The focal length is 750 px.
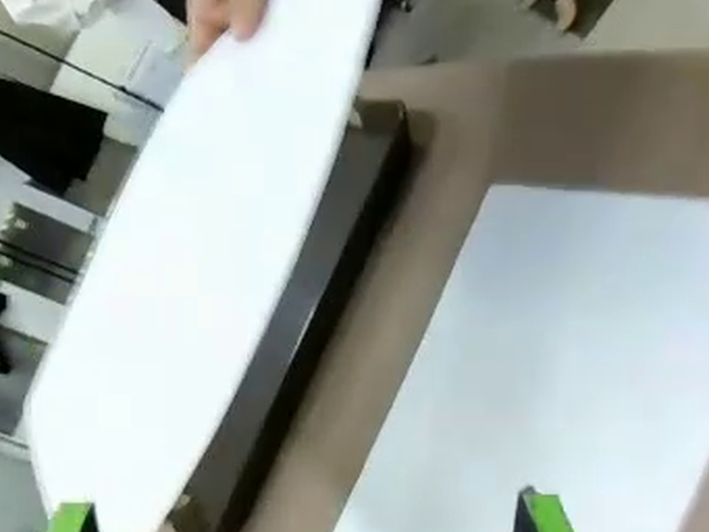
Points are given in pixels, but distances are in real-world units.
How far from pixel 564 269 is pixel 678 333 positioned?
0.088 m

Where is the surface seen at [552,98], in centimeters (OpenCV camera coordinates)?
(12.5, -10.5, 45.4)

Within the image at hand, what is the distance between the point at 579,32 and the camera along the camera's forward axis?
1.848 metres

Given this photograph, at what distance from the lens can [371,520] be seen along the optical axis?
431mm

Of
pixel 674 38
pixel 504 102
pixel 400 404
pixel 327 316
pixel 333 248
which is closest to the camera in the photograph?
pixel 400 404

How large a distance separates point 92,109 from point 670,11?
10.198 ft

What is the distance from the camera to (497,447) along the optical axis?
37.5cm

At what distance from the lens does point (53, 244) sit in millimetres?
4053

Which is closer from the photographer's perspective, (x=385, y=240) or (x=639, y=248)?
(x=639, y=248)

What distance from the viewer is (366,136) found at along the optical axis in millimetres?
635

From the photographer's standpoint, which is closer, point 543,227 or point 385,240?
point 543,227

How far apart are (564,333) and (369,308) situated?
0.607ft

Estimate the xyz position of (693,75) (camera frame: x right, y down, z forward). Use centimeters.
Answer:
(18.0, -10.0, 36.1)

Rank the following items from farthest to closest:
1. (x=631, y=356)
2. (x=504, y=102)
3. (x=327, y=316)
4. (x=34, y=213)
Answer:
(x=34, y=213) → (x=327, y=316) → (x=504, y=102) → (x=631, y=356)

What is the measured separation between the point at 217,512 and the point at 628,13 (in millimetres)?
1598

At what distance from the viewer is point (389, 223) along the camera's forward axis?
0.554 meters

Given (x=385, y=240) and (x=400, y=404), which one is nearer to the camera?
(x=400, y=404)

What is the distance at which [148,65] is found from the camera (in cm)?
383.8

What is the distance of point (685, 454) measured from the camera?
28.3 cm

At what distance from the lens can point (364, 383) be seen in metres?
0.495

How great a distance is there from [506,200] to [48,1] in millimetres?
1765

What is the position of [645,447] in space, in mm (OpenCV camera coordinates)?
(126, 77, 302)

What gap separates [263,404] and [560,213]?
0.300 meters
